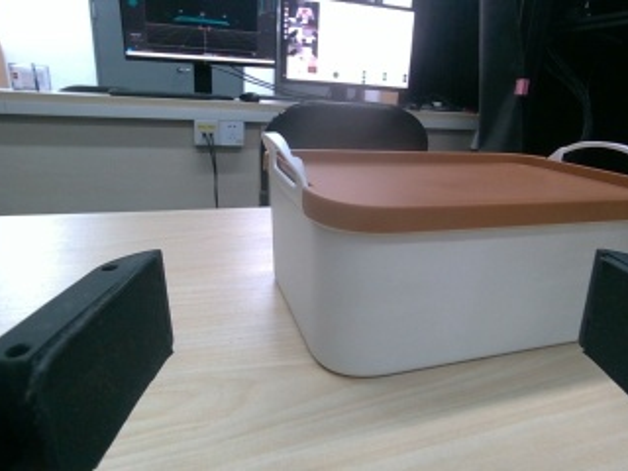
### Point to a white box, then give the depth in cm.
<466, 265>, 21.9 cm

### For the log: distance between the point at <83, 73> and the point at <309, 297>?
455.6 cm

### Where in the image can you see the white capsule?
This photo doesn't show any white capsule.

